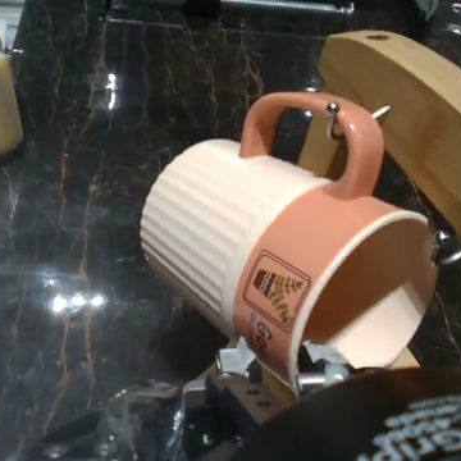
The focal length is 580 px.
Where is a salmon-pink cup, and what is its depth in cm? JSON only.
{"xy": [295, 258], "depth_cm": 18.7}
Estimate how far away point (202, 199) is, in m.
0.22
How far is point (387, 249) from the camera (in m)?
0.22
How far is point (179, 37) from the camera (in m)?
0.61
